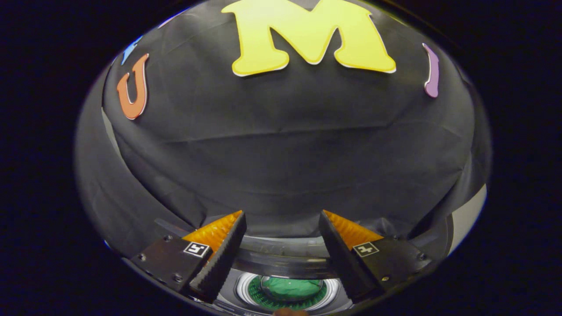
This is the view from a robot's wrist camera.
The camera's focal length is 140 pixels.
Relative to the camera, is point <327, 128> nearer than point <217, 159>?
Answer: Yes.
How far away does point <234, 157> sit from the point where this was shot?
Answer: 43.6 cm.
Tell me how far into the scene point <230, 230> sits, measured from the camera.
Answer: 10.4 cm.
